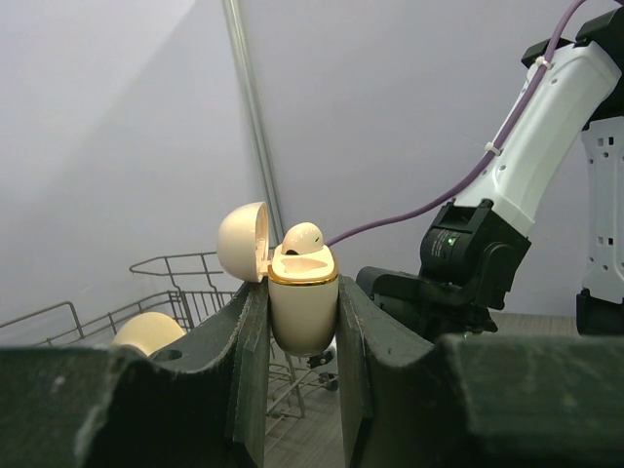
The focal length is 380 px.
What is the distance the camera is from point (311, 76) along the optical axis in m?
0.91

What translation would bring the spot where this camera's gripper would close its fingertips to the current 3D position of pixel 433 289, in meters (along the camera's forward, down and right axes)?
(0.169, 0.026, 0.104)

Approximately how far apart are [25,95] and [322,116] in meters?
0.58

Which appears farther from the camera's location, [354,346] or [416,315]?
[416,315]

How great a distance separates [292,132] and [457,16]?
44.5 centimetres

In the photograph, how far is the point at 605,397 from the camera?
32 mm

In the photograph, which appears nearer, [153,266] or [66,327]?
[66,327]

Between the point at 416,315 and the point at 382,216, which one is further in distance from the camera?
the point at 382,216

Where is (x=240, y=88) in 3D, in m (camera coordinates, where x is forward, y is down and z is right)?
(1.010, -0.391, -0.192)

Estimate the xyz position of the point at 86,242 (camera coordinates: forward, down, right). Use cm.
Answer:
(70.2, 1.1, -41.9)

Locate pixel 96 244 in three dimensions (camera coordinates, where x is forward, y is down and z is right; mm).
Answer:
(716, 15, -409)

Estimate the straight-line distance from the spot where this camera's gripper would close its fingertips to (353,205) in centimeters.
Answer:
79.1

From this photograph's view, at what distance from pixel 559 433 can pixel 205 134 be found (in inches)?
38.04

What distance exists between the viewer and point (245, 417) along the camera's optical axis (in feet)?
0.27

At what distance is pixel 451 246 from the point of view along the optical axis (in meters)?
0.33

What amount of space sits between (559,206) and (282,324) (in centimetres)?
73.3

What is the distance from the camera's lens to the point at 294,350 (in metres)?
0.12

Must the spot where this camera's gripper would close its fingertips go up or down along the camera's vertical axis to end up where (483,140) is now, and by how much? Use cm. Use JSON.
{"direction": "up", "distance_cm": 20.1}

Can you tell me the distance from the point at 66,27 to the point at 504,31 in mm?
782

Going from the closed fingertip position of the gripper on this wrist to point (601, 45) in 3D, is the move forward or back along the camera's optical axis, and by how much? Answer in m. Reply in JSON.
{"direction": "forward", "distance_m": 0.178}

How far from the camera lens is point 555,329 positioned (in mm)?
654

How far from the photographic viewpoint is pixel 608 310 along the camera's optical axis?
404 mm

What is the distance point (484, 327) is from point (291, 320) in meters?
0.27

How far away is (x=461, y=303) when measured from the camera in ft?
1.04

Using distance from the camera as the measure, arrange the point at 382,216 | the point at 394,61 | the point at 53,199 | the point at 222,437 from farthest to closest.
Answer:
the point at 382,216 > the point at 394,61 > the point at 53,199 > the point at 222,437

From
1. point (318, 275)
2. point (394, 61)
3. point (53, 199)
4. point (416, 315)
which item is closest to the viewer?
point (318, 275)

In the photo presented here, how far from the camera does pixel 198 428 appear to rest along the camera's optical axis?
57 millimetres
